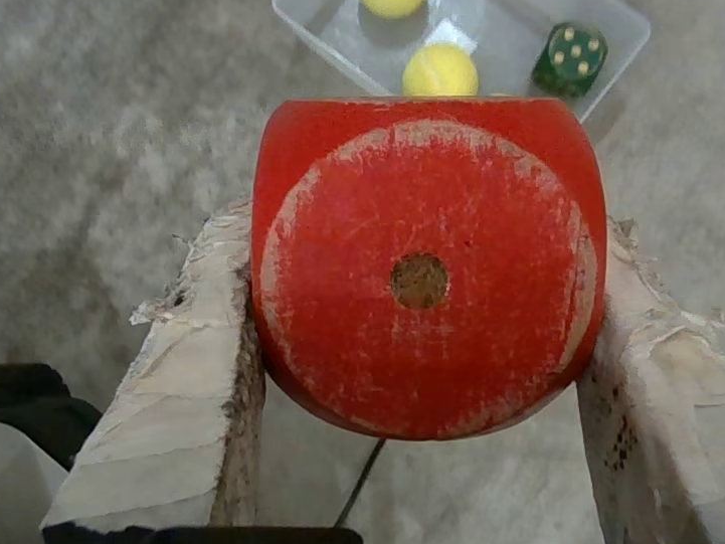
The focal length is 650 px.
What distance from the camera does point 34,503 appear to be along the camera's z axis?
0.35 m

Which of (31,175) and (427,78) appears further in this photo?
(31,175)

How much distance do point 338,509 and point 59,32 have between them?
0.52 m

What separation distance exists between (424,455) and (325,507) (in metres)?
0.10

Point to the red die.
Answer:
[425,266]

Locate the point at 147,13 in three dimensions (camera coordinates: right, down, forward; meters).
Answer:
(-0.206, -0.246, 0.609)

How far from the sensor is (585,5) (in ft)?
1.79

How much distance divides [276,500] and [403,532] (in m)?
0.12

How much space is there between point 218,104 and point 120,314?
0.22 meters

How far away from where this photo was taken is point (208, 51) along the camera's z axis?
1.985 feet

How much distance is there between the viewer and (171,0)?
60.8 cm

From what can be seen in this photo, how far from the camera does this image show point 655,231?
58.2 cm

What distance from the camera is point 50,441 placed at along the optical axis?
0.36 m

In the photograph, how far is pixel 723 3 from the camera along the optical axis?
584 mm

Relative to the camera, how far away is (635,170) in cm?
58.4

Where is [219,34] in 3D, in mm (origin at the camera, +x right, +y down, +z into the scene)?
(-136, -224, 605)
